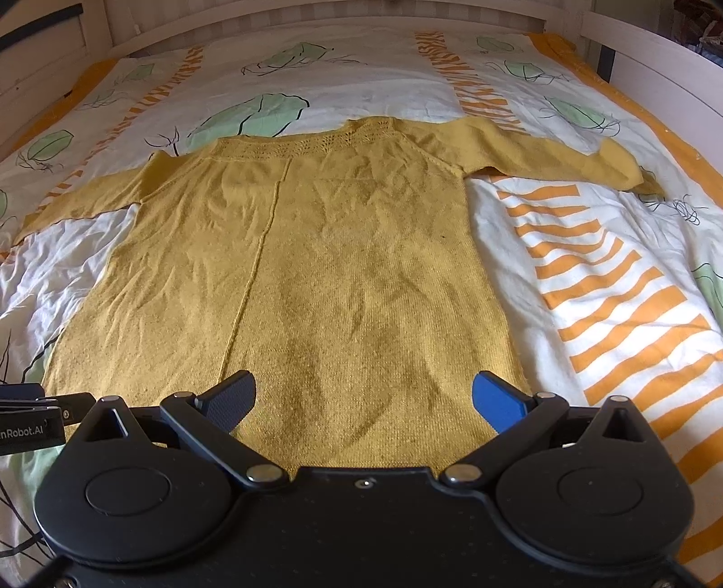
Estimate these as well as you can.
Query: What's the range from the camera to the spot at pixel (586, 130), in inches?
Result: 18 inches
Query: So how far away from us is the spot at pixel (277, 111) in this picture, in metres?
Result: 0.52 metres
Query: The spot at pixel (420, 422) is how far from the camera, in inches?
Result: 7 inches
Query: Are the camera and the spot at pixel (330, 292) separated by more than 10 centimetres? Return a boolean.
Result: true
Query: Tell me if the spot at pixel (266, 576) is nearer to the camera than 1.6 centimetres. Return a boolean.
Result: false
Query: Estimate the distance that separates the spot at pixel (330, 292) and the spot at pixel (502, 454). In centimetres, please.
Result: 20 centimetres
